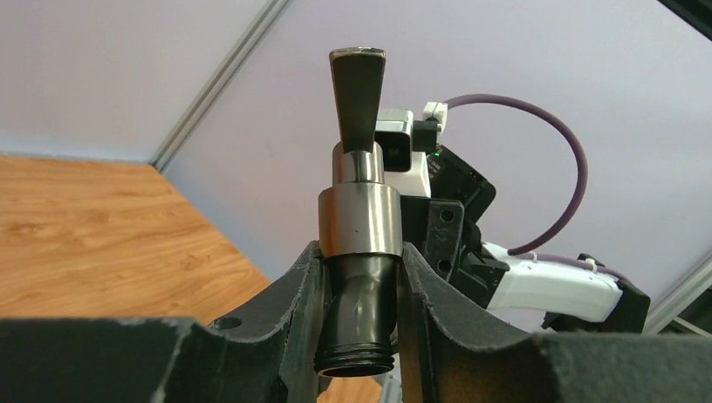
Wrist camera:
Guess how far pixel (448, 145) is from the lens.
I'd estimate 79.0 cm.
What's the range from the camera to pixel (230, 145)?
That's 88.6 cm.
If you measured from the camera, would pixel (605, 291) or pixel (231, 186) be closer?
Pretty sure it's pixel (605, 291).
